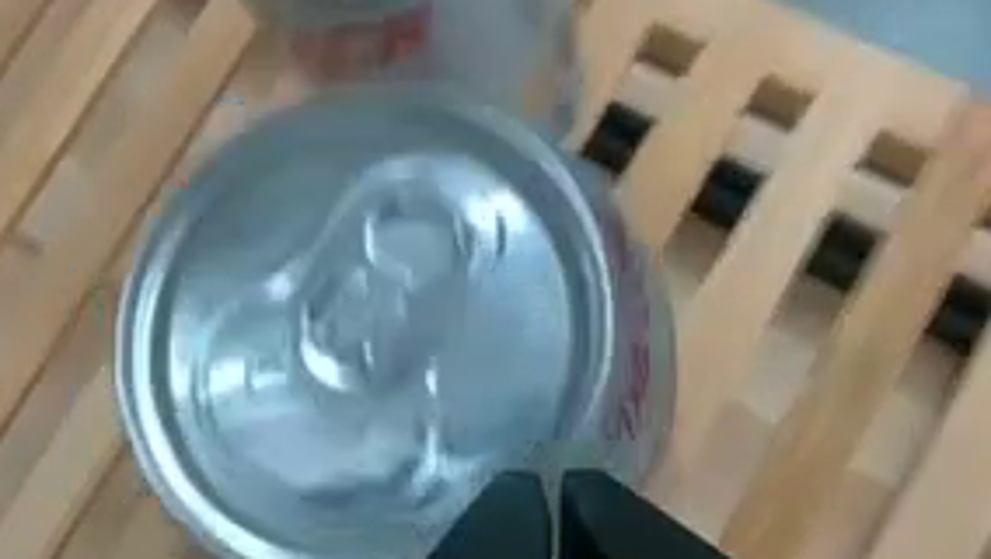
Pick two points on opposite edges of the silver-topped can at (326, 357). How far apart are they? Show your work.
True span: about 5.9 cm
Edge pixels: (133, 453), (618, 213)
Span in pixels = sqrt((618 - 133)^2 + (453 - 213)^2) = 541 px
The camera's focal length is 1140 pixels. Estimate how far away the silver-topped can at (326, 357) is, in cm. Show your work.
Distance = focal length * true span / span in pixels = 1140 * 5.9 / 541 = 12.4 cm
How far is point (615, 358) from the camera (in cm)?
12.2
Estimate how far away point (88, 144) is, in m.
0.270
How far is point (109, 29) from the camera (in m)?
0.271
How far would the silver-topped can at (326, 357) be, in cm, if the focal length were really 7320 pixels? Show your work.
Distance = focal length * true span / span in pixels = 7320 * 5.9 / 541 = 79.8 cm
